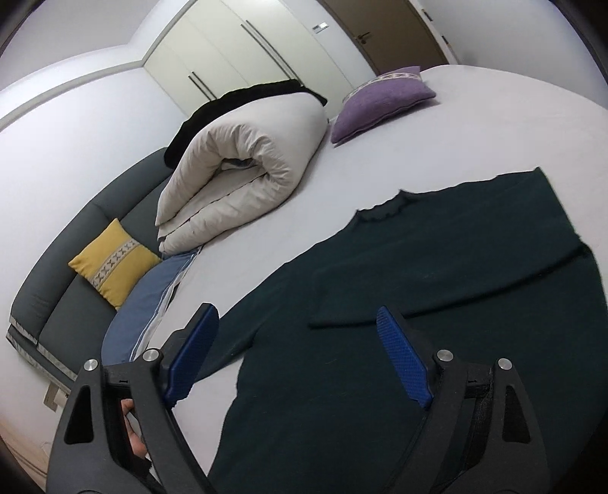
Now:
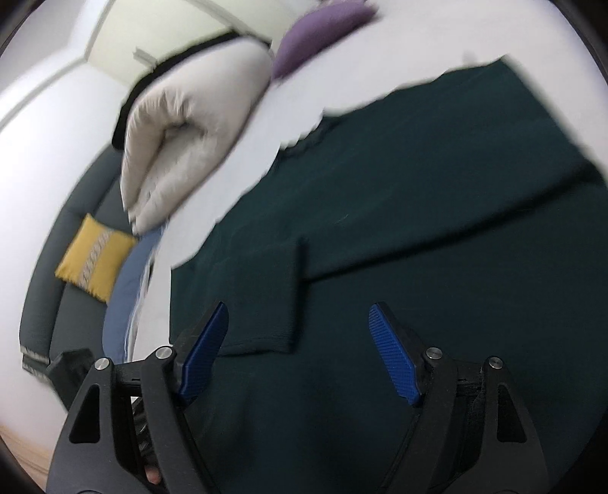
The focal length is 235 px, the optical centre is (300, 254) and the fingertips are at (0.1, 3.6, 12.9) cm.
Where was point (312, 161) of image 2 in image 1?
[390, 228]
